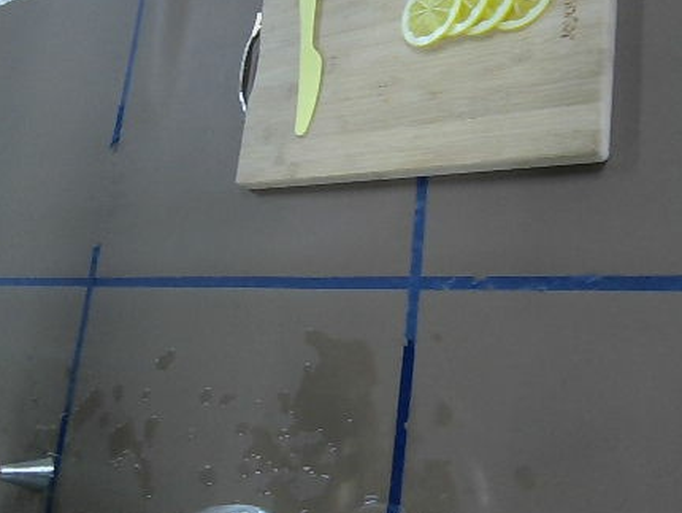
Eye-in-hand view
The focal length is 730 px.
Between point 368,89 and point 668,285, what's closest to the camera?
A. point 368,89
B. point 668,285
B. point 668,285
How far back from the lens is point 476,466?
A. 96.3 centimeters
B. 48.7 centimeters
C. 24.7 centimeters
B. 48.7 centimeters
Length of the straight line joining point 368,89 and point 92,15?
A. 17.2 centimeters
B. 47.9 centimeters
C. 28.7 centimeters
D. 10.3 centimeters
B. 47.9 centimeters
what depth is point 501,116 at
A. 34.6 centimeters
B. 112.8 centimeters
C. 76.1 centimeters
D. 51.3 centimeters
D. 51.3 centimeters
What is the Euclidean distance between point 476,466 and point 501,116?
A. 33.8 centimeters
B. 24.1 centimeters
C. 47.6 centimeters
B. 24.1 centimeters
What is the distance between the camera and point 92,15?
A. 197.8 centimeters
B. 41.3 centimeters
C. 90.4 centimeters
C. 90.4 centimeters
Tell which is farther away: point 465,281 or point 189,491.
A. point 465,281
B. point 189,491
B. point 189,491
